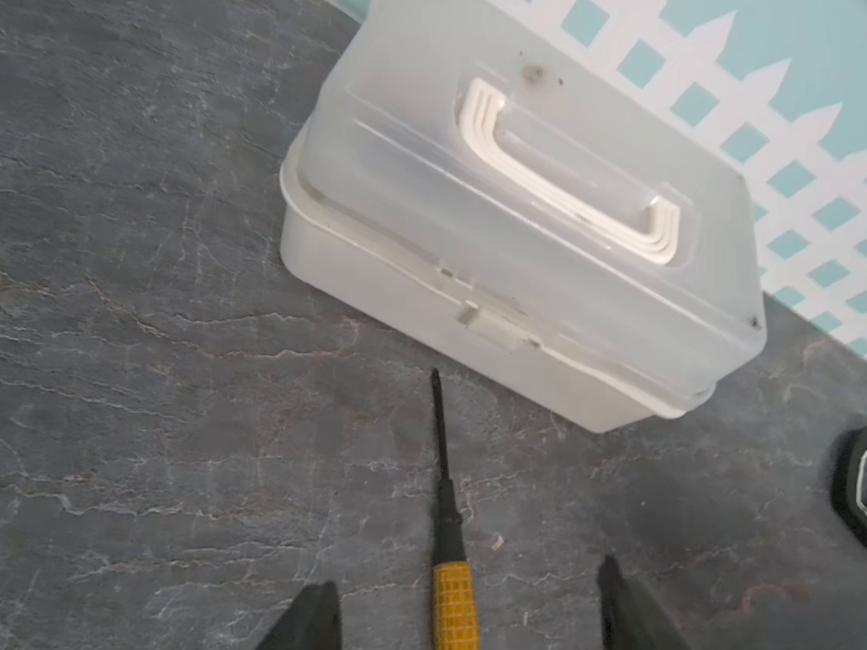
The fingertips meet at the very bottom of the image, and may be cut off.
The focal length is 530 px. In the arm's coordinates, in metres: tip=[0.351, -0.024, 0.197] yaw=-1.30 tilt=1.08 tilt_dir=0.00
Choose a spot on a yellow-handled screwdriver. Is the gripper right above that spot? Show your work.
Yellow-handled screwdriver: pixel (458, 644)
Going straight down, the gripper lands at: (277, 647)
Error right in the image ~ 0.080 m
Error up in the image ~ 0.002 m
Image right, in the arm's axes = (cos(yaw), sin(yaw)) = (cos(-1.30), sin(-1.30)) = (0.267, -0.964)
Image up, in the arm's axes = (-sin(yaw), cos(yaw)) = (0.964, 0.267)
Move = error right * image right + error up * image up = 0.080 * (0.267, -0.964) + 0.002 * (0.964, 0.267) = (0.023, -0.077) m
Target = tip + move = (0.351, -0.024) + (0.023, -0.077) = (0.374, -0.101) m
Distance to move = sqrt(0.023**2 + (-0.077)**2) = 0.080 m
Lined up (within 0.02 m)? 0.080 >= 0.02, so no
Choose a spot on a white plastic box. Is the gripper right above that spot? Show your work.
White plastic box: pixel (505, 211)
Going straight down, the gripper lands at: (277, 647)
Error right in the image ~ 0.049 m
Error up in the image ~ 0.160 m
Image right, in the arm's axes = (cos(yaw), sin(yaw)) = (cos(-1.30), sin(-1.30)) = (0.267, -0.964)
Image up, in the arm's axes = (-sin(yaw), cos(yaw)) = (0.964, 0.267)
Move = error right * image right + error up * image up = 0.049 * (0.267, -0.964) + 0.160 * (0.964, 0.267) = (0.167, -0.005) m
Target = tip + move = (0.351, -0.024) + (0.167, -0.005) = (0.518, -0.029) m
Distance to move = sqrt(0.167**2 + (-0.005)**2) = 0.167 m
Lined up (within 0.02 m)? 0.167 >= 0.02, so no
